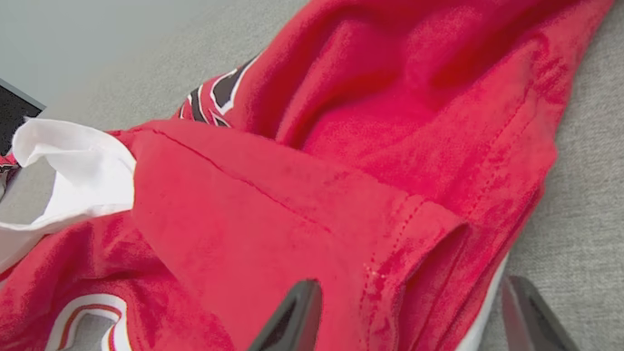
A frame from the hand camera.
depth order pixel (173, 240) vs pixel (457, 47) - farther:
pixel (173, 240)
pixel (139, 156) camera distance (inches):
9.4
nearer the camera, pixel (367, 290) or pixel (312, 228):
pixel (367, 290)
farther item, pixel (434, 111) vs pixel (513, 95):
pixel (434, 111)
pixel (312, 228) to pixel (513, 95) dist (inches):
2.7
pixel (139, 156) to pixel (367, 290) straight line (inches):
6.6
